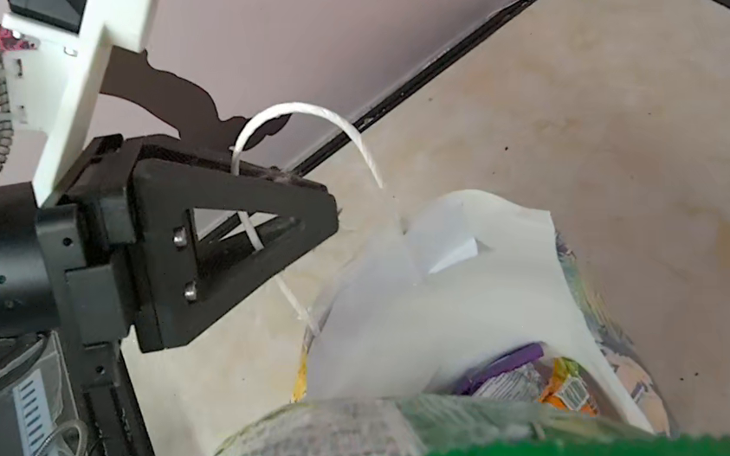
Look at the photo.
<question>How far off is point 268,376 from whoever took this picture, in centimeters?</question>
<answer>56.1</answer>
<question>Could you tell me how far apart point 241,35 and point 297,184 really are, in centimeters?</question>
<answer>40.4</answer>
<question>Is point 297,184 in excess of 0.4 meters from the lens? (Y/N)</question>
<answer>N</answer>
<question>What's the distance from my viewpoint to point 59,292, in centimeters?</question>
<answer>18.1</answer>
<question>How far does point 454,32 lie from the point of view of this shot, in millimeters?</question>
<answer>756</answer>
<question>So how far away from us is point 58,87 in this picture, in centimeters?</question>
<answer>18.9</answer>
